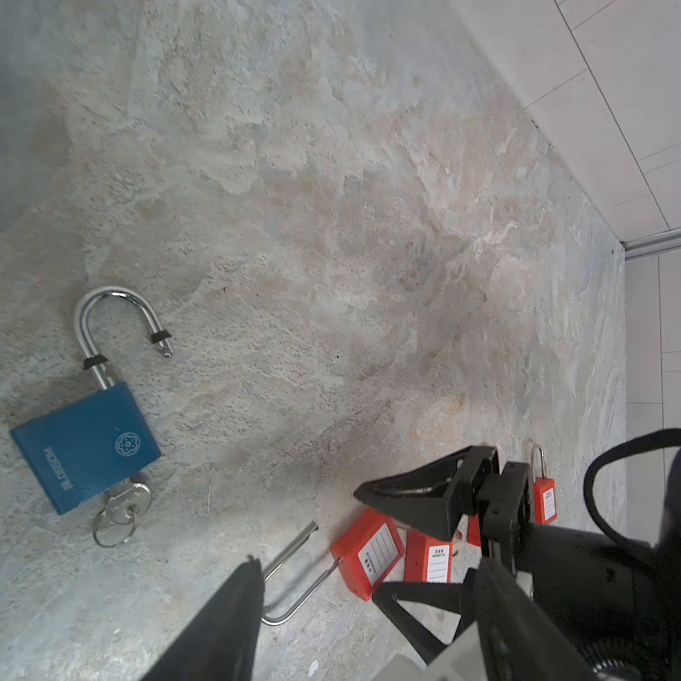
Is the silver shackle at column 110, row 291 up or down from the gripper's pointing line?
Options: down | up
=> up
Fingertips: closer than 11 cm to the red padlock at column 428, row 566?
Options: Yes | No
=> No
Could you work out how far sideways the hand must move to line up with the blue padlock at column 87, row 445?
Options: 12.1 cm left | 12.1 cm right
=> 12.1 cm left
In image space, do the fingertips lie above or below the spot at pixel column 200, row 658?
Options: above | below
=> above
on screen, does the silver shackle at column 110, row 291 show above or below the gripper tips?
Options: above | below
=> above
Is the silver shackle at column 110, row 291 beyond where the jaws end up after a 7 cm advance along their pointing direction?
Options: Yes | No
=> Yes
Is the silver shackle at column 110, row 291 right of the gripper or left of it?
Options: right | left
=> left
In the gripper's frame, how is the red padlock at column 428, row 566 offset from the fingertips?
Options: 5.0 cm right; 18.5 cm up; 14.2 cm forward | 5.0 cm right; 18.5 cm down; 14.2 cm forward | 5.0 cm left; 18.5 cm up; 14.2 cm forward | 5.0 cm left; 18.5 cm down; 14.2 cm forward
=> 5.0 cm right; 18.5 cm down; 14.2 cm forward
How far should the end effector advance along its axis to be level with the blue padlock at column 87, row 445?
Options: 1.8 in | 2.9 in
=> 2.9 in
